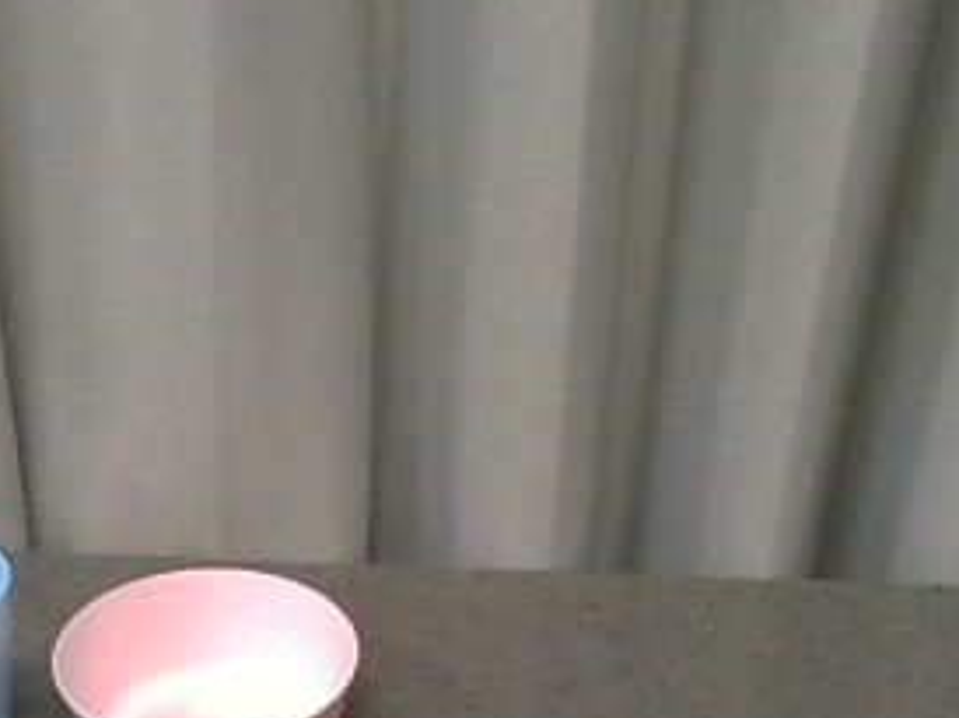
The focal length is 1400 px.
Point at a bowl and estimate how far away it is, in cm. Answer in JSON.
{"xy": [201, 677], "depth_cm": 60.5}
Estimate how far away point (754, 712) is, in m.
0.591
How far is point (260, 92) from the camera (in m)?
0.582
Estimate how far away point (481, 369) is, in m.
0.659
